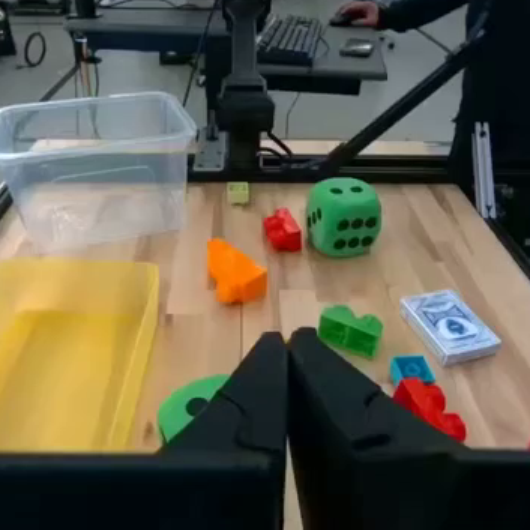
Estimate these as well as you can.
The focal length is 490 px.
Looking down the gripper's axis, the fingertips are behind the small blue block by 31 centimeters.
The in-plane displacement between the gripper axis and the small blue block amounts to 16 centimeters right and 20 centimeters down.
